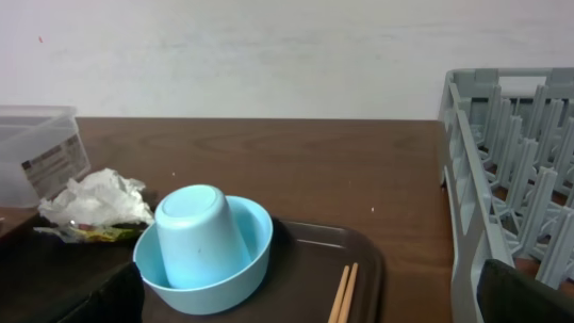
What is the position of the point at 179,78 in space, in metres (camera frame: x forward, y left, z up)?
(0.665, 0.203, 0.157)

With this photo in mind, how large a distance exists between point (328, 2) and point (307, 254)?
39.3cm

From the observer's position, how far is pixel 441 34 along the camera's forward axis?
51.6 cm

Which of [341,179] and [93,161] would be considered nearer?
[341,179]

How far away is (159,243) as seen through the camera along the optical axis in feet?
1.019

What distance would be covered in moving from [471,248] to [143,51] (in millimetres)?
639

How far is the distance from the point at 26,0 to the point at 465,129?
78.6 cm

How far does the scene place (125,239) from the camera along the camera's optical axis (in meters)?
0.377

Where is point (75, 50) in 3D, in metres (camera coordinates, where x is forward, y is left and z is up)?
(0.691, 0.413, 0.216)

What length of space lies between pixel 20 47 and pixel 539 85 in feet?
3.055

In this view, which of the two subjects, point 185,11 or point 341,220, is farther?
point 185,11

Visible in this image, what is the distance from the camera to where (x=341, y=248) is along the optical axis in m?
0.339

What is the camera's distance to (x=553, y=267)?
0.776 feet

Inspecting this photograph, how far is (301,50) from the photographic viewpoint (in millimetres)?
582

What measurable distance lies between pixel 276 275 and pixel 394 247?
11.9 cm

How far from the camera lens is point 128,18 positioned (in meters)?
0.629

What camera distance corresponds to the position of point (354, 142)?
1.786ft

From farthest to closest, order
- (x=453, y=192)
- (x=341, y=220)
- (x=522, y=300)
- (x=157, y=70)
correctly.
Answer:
(x=157, y=70), (x=341, y=220), (x=453, y=192), (x=522, y=300)

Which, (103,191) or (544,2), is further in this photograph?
(544,2)

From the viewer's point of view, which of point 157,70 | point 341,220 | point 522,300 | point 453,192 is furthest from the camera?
point 157,70

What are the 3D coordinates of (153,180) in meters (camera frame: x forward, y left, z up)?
(0.501, 0.189, -0.028)

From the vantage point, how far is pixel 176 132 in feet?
2.113

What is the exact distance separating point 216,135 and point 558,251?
50.9 centimetres
